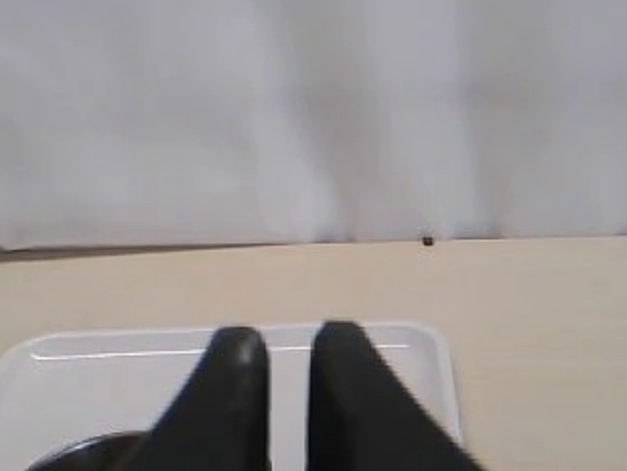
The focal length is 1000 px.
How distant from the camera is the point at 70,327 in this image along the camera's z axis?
64.6 centimetres

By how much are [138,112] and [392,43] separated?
18.4cm

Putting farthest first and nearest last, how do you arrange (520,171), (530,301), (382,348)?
1. (520,171)
2. (530,301)
3. (382,348)

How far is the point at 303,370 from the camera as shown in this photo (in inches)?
22.41

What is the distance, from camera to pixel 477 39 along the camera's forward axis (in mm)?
663

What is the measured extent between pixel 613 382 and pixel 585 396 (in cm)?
2.2

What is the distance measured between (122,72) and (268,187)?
134 millimetres

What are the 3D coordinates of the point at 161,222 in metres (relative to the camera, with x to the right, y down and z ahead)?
(-0.113, -0.010, 0.740)

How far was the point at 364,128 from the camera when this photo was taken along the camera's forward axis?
2.291 ft

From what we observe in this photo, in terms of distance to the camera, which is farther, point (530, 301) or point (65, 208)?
point (65, 208)

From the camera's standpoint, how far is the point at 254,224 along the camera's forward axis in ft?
2.42

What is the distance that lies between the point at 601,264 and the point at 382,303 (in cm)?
15.4

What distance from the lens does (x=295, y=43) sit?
2.198ft

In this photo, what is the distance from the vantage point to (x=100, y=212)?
2.418 ft

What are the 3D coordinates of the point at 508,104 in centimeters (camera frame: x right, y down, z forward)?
(13.2, -8.9, 68.5)

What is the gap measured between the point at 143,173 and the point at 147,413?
227mm

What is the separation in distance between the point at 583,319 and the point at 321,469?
21.44 inches

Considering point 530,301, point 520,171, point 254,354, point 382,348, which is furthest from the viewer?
point 520,171

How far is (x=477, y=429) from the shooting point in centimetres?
52.4

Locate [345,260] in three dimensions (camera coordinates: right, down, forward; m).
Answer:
(0.023, 0.018, 0.714)

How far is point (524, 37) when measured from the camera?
662mm

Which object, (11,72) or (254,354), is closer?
(254,354)

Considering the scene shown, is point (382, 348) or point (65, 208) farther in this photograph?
point (65, 208)
